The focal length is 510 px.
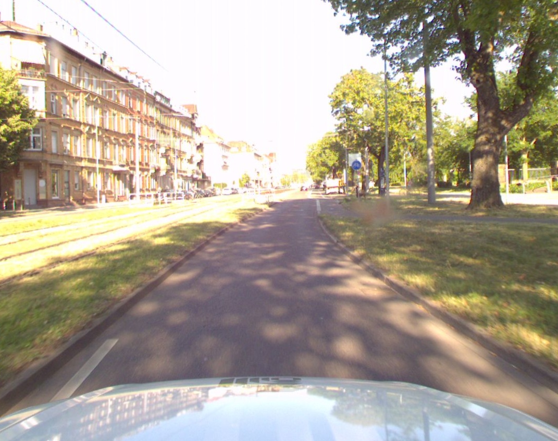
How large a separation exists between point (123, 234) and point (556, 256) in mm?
10983

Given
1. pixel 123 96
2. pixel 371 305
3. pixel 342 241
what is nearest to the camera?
pixel 371 305

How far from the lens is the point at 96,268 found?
27.0ft

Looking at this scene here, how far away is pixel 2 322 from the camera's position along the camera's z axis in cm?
494

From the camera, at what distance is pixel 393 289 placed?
785cm

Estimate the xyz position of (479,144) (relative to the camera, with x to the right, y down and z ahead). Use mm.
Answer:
(7628, -2920, 19728)

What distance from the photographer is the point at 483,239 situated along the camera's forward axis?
11.8 m

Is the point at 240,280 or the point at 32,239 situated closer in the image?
the point at 240,280

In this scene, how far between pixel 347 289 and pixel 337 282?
0.56 metres

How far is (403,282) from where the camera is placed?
25.9ft

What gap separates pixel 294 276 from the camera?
886 cm

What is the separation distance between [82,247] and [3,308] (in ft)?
19.6

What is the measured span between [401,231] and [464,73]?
782cm

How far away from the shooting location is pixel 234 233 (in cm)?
1689

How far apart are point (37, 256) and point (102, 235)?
409 cm

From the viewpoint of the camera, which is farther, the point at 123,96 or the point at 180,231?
the point at 123,96

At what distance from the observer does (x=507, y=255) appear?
31.1ft

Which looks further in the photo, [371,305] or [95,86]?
[95,86]

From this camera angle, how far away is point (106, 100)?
59331mm

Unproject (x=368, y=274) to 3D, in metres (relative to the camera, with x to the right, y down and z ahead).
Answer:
(1.52, 0.92, 8.99)

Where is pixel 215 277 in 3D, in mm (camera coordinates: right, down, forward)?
(-1137, 965, 8910)

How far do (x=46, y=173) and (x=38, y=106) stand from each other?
6.21m

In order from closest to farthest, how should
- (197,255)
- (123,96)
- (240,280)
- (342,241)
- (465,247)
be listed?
(240,280)
(465,247)
(197,255)
(342,241)
(123,96)
